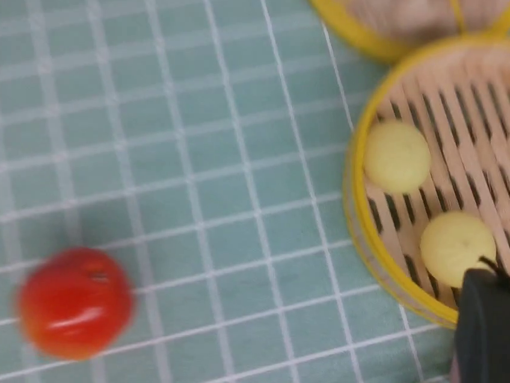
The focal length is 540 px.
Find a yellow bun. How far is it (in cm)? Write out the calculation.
Position in the image: (457, 239)
Edges: (425, 267), (486, 226)
Size in pixels = sqrt((486 - 425)^2 + (267 - 226)^2) = 73 px
Actual size: about 5.6 cm
Depth = focal length * actual size / size in pixels = 540 * 5.6 / 73 = 41.4 cm
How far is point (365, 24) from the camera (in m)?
0.480
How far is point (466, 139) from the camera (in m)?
0.454
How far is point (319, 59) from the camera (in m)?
0.495
